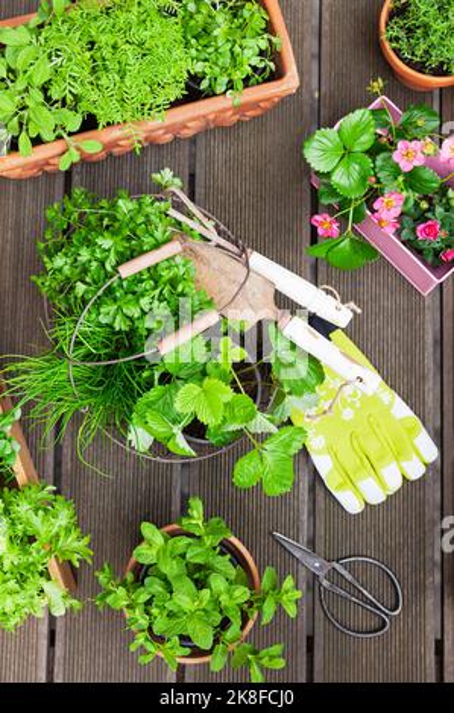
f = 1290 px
estimated depth of the scissors at [342, 592] ... 1.53 m
farther item, the spot at pixel [193, 398] vs the spot at pixel [422, 314] ... the spot at pixel [422, 314]
sensor-to-terracotta pot at [242, 562] distance ... 1.50 m
depth at the gardening glove at [363, 439] ... 1.58 m
the spot at pixel [375, 469] depth estimate ... 1.57 m
